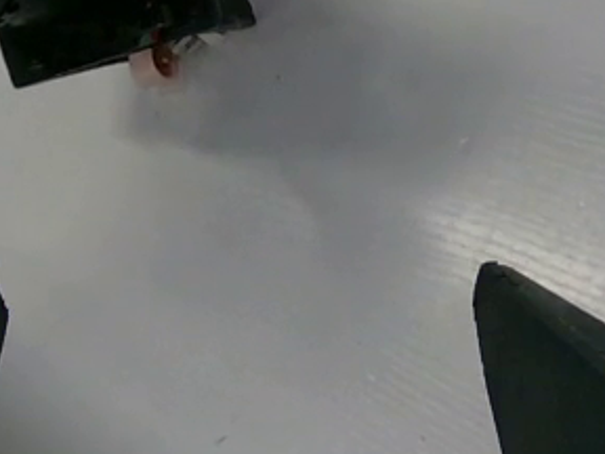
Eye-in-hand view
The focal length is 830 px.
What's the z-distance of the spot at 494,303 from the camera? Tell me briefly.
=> Approximately 6 inches.
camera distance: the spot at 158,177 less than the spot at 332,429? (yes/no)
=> No.
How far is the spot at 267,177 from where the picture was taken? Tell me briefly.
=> Depth: 16 inches.
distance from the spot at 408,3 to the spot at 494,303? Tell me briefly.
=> approx 11 inches
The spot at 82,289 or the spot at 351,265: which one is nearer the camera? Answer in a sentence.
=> That would be the spot at 351,265.
